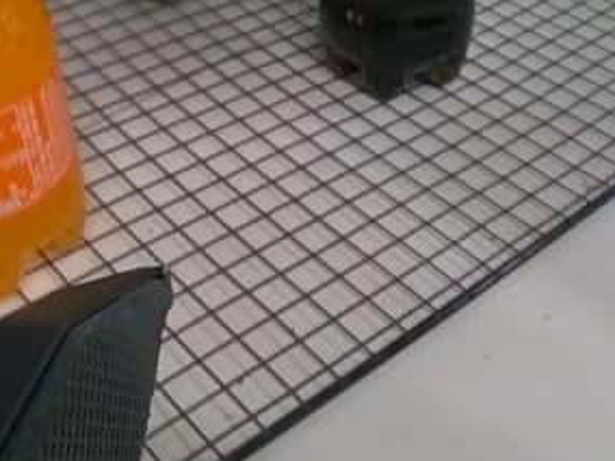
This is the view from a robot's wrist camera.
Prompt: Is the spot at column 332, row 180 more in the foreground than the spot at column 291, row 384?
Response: No.

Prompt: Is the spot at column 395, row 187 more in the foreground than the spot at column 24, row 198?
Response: No.

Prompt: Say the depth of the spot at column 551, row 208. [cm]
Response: 27.7 cm.

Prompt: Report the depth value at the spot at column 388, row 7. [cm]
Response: 29.3 cm.

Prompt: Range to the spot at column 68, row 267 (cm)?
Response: 26.1 cm.

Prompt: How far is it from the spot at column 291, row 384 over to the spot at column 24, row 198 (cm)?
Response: 8.6 cm.

